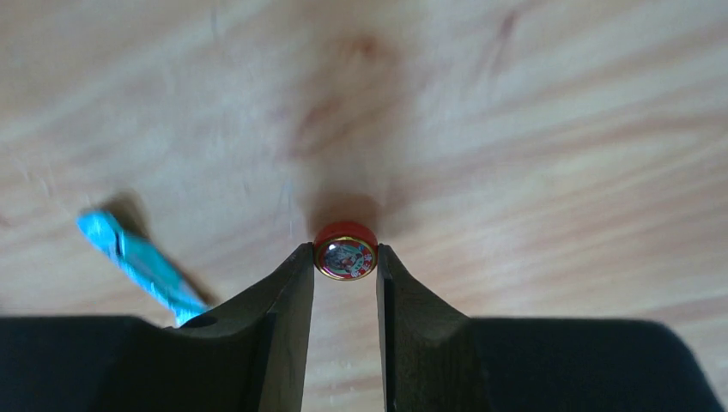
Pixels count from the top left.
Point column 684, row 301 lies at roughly 18.3 centimeters from the camera.
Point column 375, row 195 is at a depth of 14.1 centimeters.
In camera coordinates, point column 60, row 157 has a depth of 13.0 centimeters.
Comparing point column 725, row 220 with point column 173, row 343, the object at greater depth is point column 725, row 220.
